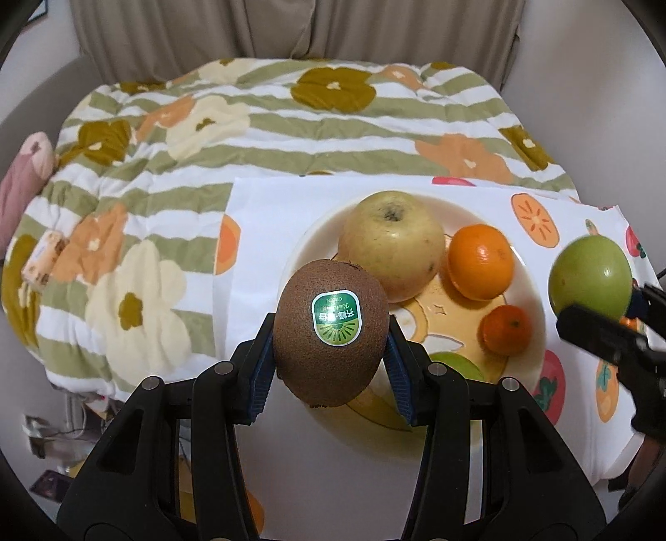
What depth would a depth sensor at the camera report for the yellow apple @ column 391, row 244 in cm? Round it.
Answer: The depth is 14 centimeters.
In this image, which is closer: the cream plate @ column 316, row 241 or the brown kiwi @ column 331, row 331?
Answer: The brown kiwi, I think.
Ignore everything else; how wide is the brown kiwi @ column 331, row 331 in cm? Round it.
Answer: It's about 4 centimeters across.
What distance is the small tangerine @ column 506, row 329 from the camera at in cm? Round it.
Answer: Around 14 centimeters.
